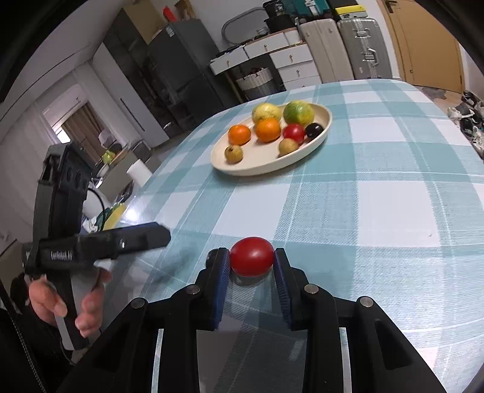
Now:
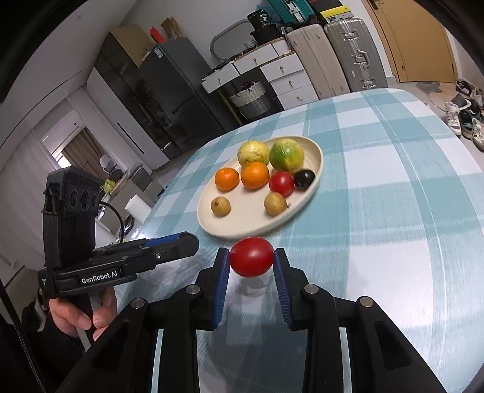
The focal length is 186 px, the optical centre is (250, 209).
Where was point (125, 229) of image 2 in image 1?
[123, 197]
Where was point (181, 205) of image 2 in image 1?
[188, 162]
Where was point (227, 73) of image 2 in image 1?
[236, 56]
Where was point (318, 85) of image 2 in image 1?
[325, 76]
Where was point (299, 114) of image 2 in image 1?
[307, 92]
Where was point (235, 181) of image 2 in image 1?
[248, 136]
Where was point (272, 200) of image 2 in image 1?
[286, 143]
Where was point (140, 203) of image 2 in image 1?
[142, 167]
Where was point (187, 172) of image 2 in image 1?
[194, 137]
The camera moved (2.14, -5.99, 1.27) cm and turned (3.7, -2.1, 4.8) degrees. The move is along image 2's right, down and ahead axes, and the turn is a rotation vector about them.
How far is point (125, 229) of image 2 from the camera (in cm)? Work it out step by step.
Same point in image 1: (123, 197)
Lens distortion: too large to triangulate
Depth by eye ≈ 78.5 cm
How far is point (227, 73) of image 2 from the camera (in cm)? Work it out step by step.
Same point in image 1: (236, 56)
Lens distortion: too large to triangulate
Depth by eye ≈ 134.0 cm
